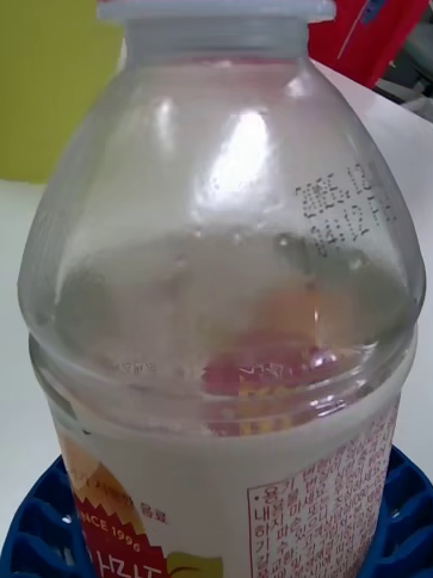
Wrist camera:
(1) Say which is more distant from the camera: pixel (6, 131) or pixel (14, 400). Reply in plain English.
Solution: Pixel (6, 131).
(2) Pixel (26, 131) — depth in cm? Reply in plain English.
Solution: Roughly 40.8cm.
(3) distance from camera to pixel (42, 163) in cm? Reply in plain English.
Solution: 44.3cm, roughly.
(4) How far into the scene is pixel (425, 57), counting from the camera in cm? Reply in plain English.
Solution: That's 210.1cm.
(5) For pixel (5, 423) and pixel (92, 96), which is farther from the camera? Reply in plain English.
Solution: Pixel (92, 96), I'd say.
